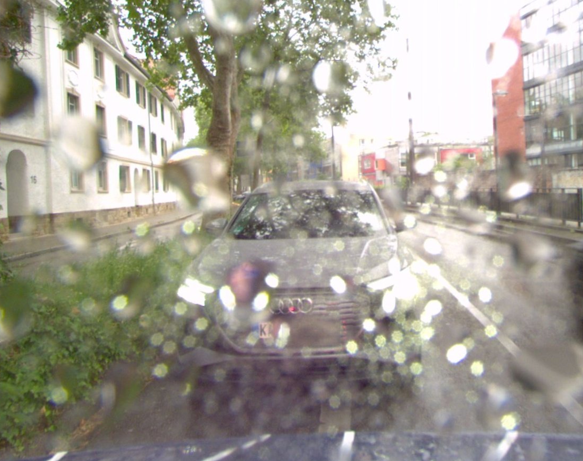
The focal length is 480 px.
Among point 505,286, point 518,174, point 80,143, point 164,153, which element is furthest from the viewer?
point 164,153

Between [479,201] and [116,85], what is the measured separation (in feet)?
72.0

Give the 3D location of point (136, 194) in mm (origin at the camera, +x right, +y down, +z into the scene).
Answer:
(-10134, -2468, 33732)

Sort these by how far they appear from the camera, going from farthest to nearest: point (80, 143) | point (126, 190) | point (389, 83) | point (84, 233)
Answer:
point (126, 190)
point (80, 143)
point (84, 233)
point (389, 83)

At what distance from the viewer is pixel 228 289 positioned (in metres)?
3.51

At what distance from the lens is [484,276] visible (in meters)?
8.16

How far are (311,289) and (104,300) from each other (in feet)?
11.7

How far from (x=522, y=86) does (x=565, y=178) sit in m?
20.1

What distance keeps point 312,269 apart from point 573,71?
136ft

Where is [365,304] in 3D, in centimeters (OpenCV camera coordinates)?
(51, 49, 322)

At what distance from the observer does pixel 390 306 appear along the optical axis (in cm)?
335

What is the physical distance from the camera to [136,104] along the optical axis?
33068 mm

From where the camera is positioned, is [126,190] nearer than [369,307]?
No

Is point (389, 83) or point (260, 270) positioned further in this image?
point (389, 83)

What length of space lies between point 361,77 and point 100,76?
623 inches

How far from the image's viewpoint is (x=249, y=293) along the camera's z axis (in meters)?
3.40

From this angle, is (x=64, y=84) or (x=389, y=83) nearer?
(x=389, y=83)

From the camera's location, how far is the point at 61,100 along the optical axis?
22.2 metres

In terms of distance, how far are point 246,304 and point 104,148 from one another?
25856mm

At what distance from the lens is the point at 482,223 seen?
16311 mm

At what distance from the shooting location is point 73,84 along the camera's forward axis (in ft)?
75.6

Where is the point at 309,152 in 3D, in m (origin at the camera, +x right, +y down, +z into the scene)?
(3.28, -12.76, 77.91)

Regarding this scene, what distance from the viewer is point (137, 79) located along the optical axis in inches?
1324
